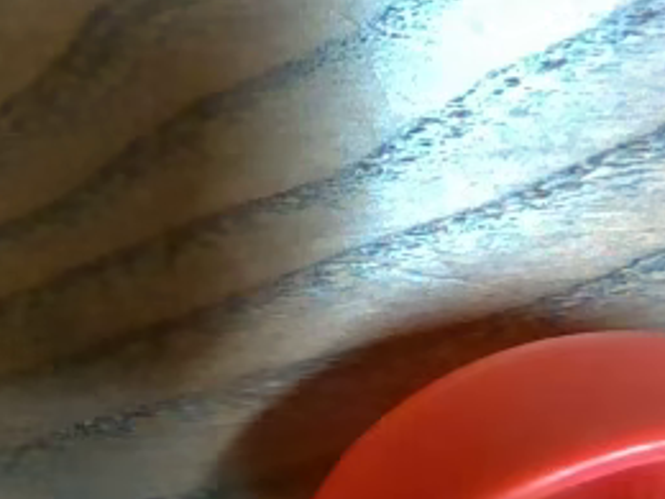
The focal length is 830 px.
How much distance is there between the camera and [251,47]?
85 mm

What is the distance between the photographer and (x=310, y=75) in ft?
0.283

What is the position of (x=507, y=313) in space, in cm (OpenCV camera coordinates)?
(1.9, 0.7, 9.4)

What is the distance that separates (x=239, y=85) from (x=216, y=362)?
0.030 meters

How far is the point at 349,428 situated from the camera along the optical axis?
3.71 inches

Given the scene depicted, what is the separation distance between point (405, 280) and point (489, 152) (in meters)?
0.016

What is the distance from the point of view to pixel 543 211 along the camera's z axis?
0.302ft

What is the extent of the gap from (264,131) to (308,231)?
0.011 meters

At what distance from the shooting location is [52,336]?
0.088 metres

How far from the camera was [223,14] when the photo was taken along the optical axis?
0.084m

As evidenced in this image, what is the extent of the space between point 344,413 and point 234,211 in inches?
1.02

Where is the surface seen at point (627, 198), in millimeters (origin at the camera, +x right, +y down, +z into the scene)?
(31, -5, 93)

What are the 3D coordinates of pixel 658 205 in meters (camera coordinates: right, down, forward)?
(0.034, -0.004, 0.093)

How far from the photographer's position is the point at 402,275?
0.300 ft

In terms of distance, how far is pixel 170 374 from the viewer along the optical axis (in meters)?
0.091

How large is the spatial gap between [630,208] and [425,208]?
2.2 centimetres

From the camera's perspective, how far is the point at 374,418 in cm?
9.4

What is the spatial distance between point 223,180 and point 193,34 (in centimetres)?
1.5
